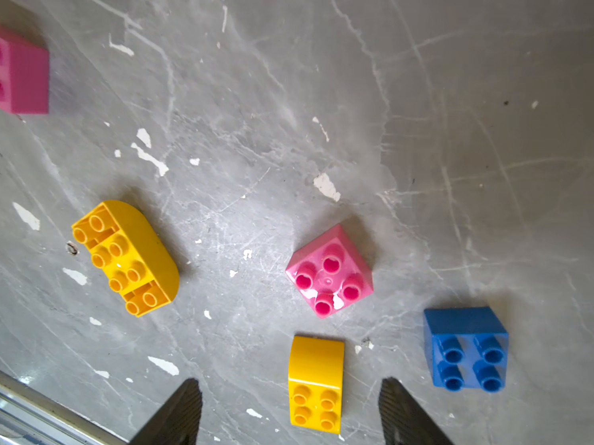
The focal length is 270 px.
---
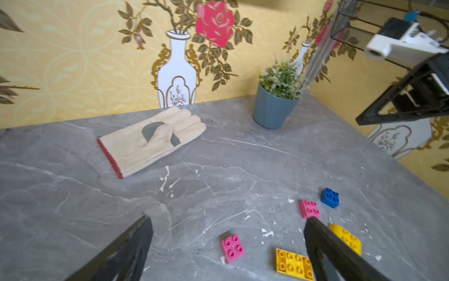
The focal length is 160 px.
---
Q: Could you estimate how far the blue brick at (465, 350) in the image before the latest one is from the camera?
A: About 12.9 centimeters.
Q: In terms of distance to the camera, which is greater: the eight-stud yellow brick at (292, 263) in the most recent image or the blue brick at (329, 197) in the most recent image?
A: The blue brick.
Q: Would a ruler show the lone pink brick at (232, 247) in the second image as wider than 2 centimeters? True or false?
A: True.
